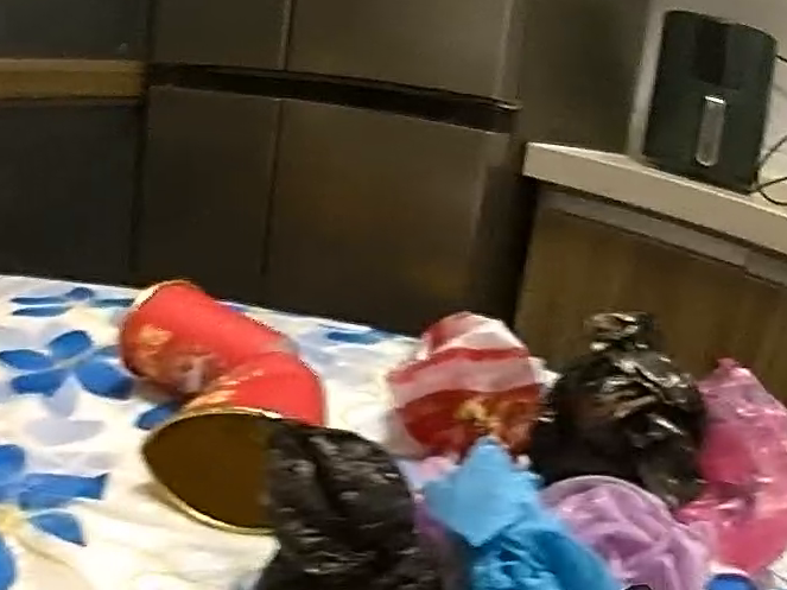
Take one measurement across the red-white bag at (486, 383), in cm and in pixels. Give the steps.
Real size ≈ 8.0 cm
Edges: (388, 389), (544, 381)
Size in the image = √((544 - 388)² + (389 - 381)²) = 156 px
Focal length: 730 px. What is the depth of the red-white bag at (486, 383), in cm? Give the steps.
Distance = focal length × real size / size in the image = 730 × 8.0 / 156 = 37.4 cm
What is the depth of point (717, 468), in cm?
33.1
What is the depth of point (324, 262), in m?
1.105
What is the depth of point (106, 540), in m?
0.287
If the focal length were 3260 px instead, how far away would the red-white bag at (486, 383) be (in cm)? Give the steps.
Distance = focal length × real size / size in the image = 3260 × 8.0 / 156 = 167.2 cm
